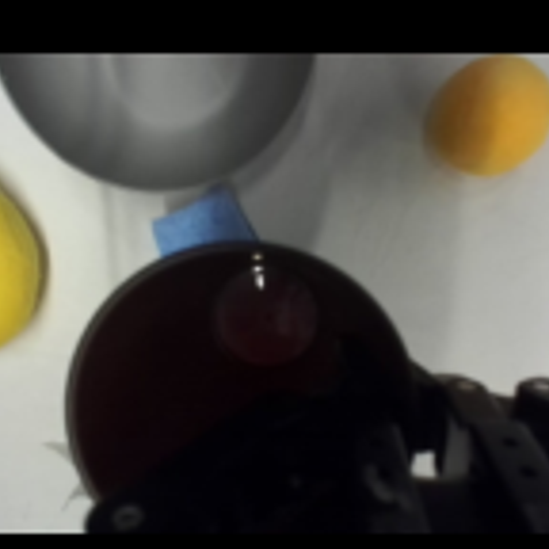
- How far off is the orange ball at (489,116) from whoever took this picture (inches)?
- about 10.2 in
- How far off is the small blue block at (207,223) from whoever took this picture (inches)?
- about 11.1 in
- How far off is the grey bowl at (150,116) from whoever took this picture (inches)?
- about 12.3 in
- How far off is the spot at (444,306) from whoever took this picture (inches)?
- about 13.0 in
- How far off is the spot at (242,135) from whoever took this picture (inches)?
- about 11.8 in
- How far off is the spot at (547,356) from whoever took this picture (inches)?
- about 13.2 in
